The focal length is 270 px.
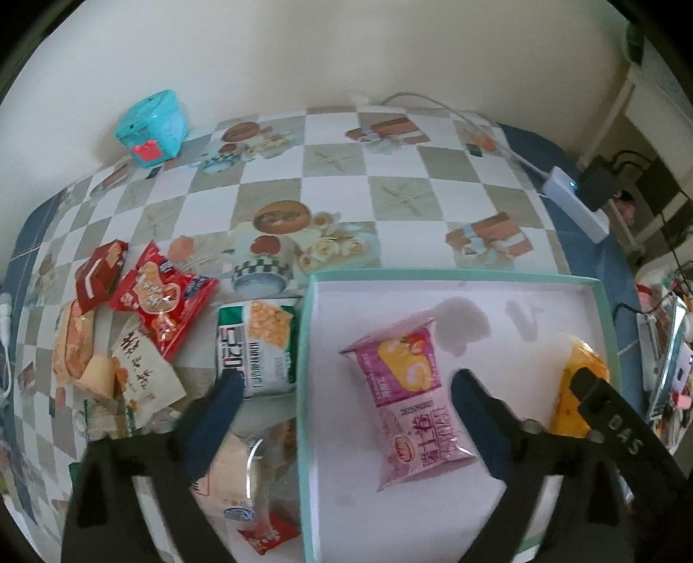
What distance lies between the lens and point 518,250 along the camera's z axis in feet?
0.737

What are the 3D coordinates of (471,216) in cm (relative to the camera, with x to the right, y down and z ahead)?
(12.5, -8.1, 23.6)

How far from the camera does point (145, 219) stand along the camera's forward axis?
235 millimetres

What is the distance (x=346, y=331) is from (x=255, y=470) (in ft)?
0.408

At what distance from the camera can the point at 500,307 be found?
200 mm

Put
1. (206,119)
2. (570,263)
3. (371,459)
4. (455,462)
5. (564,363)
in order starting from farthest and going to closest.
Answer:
(206,119)
(570,263)
(564,363)
(371,459)
(455,462)

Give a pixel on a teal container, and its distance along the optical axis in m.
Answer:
[152,128], 0.212 m

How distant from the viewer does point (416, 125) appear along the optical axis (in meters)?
0.289

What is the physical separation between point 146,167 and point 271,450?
40.0 centimetres

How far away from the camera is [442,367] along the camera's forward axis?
0.597ft

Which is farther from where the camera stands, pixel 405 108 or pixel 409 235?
pixel 405 108

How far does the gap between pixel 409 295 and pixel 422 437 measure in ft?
0.351

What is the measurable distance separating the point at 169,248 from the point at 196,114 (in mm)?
236

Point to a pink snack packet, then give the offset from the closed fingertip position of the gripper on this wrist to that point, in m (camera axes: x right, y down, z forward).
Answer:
(409, 399), offset (0.036, 0.022, 0.007)

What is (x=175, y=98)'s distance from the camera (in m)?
0.230

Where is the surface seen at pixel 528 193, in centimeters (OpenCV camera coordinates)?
(22.9, -13.0, 25.6)

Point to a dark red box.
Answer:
(100, 275)

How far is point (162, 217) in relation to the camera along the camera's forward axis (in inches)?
9.24

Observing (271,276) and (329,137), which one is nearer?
(271,276)

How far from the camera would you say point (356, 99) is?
30.5cm
